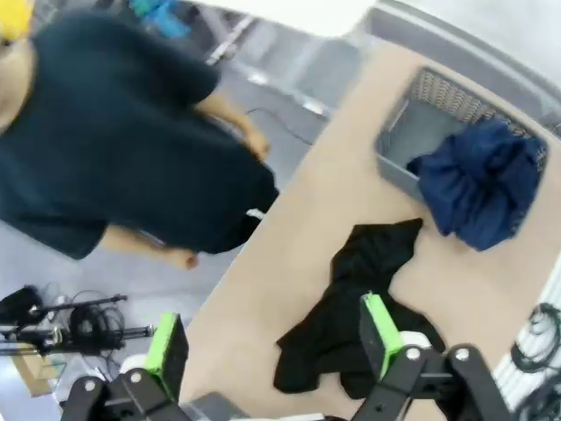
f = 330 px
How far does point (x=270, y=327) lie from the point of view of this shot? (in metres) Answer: ~0.643m
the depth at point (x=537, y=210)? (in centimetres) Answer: ~54.0cm
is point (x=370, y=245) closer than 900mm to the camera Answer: yep
